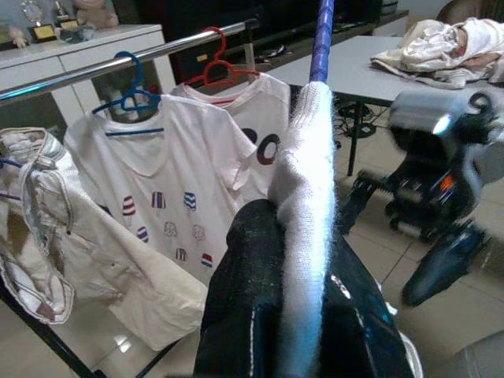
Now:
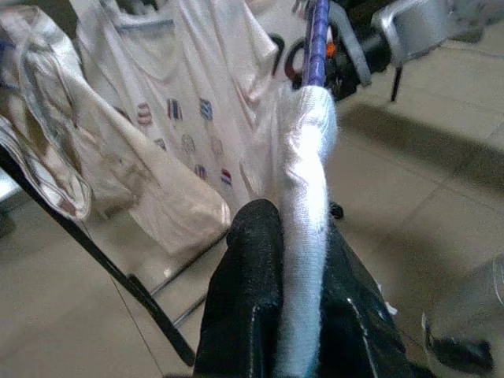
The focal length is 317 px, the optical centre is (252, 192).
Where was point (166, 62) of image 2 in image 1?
[153, 161]
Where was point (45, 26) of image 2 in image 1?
[51, 147]
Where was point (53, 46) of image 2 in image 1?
[57, 163]
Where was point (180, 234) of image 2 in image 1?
[168, 331]
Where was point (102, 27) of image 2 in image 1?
[92, 132]
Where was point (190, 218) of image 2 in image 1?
[179, 315]
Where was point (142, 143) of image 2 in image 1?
[140, 249]
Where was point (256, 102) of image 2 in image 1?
[237, 193]
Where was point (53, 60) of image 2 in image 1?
[57, 177]
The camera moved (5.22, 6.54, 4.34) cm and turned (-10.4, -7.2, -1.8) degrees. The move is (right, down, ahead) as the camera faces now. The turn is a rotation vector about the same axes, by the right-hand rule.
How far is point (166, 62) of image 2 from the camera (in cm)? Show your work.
Same point in image 1: (153, 161)
Lens distortion: small
With the camera's turn undone = (153, 161) rotated by (10.4, 7.2, 1.8) degrees = (195, 101)
Parallax in y = 101 - 62 = 39 px
Pixels from centre = 101 - 192 = -91 px
Depth = (focal length * move down - pixels from centre * move ahead) / parallax = (317 * 6.54 - (-91) * 4.34) / 39 = (2073.18 - (-394.94)) / 39 = 2468.12 / 39 = 63.3 cm
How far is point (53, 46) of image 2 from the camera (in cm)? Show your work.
Same point in image 1: (57, 163)
Lens distortion: small
With the camera's turn undone = (57, 163) rotated by (10.4, 7.2, 1.8) degrees = (105, 102)
Parallax in y = 102 - 46 = 56 px
Pixels from centre = 102 - 192 = -90 px
Depth = (focal length * move down - pixels from centre * move ahead) / parallax = (317 * 6.54 - (-90) * 4.34) / 56 = (2073.18 - (-390.6)) / 56 = 2463.78 / 56 = 44.0 cm
